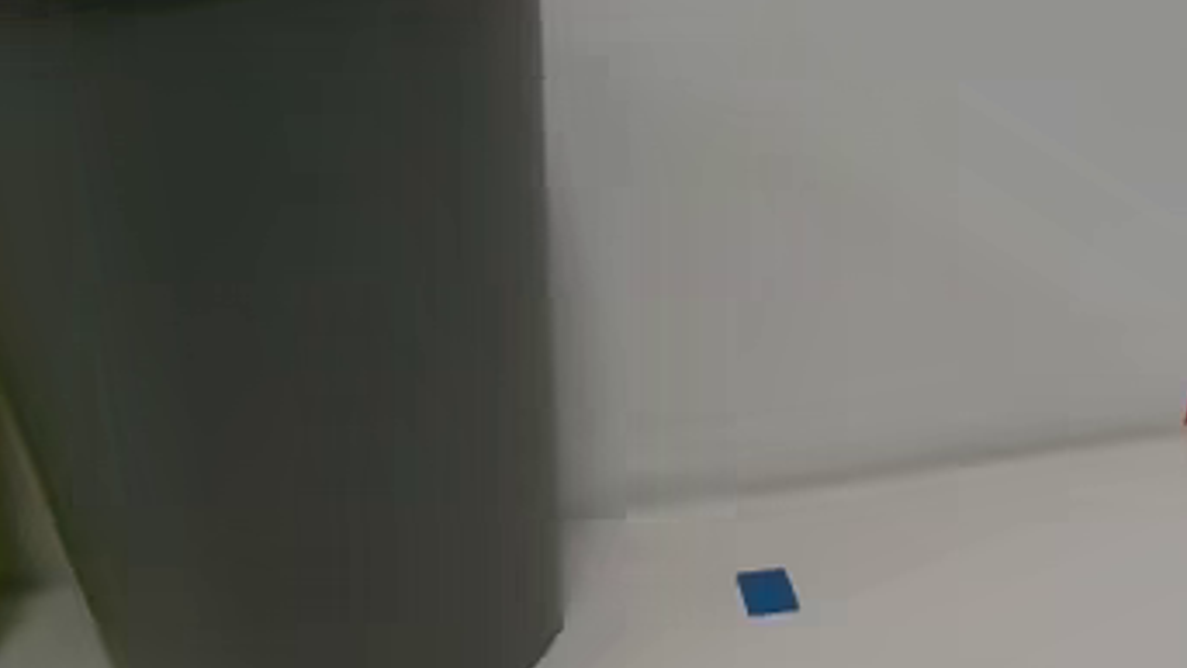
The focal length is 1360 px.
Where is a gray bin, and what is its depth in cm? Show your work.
Location: (275, 334)
Opposite edges: (4, 383), (548, 331)
Apparent size = sqrt((548 - 4)^2 + (383 - 331)^2) = 546 px
True size: about 16.2 cm
Distance from the camera = focal length * true size / apparent size = 1360 * 16.2 / 546 = 40.4 cm
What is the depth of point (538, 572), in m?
0.46
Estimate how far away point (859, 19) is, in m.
0.53
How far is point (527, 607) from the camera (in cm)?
45.7
